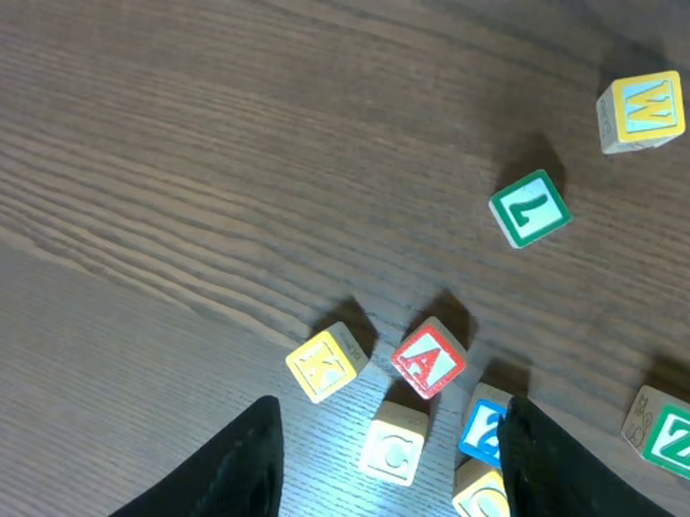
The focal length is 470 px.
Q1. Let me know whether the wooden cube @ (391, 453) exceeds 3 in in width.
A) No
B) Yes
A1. A) No

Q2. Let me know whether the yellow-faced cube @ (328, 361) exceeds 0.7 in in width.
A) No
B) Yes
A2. B) Yes

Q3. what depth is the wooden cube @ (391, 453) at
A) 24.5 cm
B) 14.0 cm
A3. A) 24.5 cm

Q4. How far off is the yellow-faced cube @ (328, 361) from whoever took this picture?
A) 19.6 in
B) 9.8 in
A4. B) 9.8 in

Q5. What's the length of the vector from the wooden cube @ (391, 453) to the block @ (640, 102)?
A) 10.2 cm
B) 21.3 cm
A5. B) 21.3 cm

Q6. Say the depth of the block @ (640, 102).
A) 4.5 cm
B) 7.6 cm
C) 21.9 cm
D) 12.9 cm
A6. C) 21.9 cm

